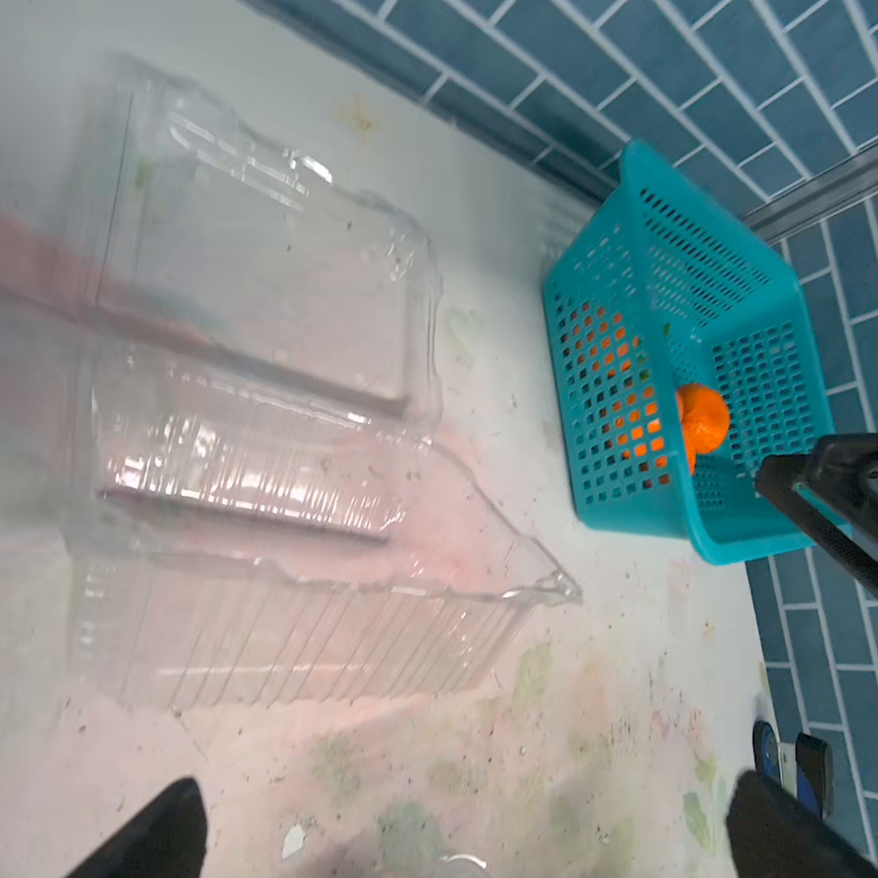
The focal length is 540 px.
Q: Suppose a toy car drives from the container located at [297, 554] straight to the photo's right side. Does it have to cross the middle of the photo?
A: yes
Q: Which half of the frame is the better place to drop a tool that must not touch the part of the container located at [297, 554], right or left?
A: right
